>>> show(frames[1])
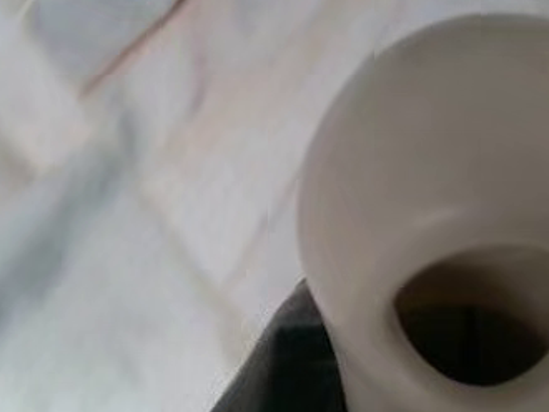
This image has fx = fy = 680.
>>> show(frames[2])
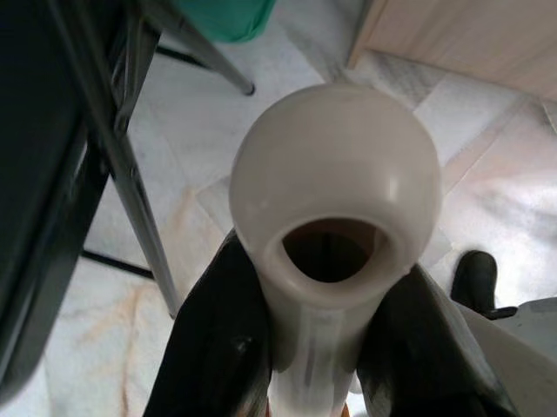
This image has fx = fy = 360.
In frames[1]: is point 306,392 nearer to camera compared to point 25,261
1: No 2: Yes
2
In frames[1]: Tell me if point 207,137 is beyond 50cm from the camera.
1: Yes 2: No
1
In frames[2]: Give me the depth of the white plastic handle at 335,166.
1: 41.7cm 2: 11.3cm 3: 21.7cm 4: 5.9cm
4
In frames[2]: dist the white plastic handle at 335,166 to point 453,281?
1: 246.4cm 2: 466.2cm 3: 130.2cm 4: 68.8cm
4
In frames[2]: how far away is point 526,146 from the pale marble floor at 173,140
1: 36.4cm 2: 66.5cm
2
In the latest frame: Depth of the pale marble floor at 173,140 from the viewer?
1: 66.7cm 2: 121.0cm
1
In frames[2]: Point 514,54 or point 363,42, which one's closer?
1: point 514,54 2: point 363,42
1
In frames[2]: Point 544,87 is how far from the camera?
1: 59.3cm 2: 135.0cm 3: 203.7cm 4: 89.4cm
1
